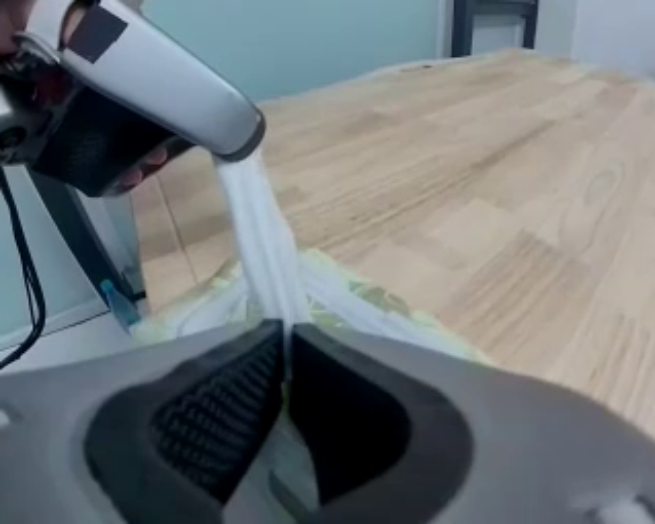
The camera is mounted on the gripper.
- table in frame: Y.
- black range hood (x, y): Black range hood not visible.
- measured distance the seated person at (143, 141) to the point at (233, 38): No seated person in view.
